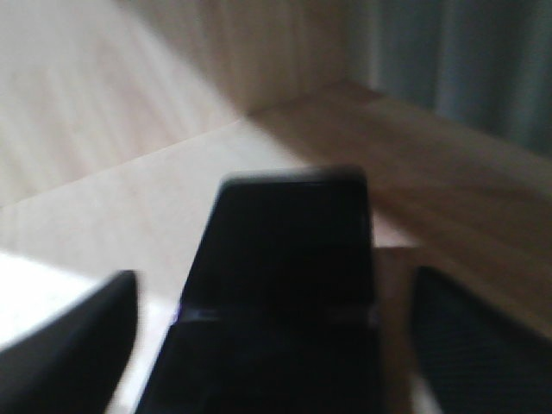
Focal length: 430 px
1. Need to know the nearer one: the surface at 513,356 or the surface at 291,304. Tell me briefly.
The surface at 513,356 is closest.
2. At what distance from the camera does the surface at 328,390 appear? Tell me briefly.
Approximately 0.135 metres.
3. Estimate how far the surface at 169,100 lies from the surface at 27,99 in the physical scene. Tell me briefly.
Just about 0.083 metres.
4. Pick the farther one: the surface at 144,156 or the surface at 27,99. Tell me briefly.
Looks like the surface at 144,156.
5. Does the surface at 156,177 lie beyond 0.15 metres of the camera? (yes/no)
yes
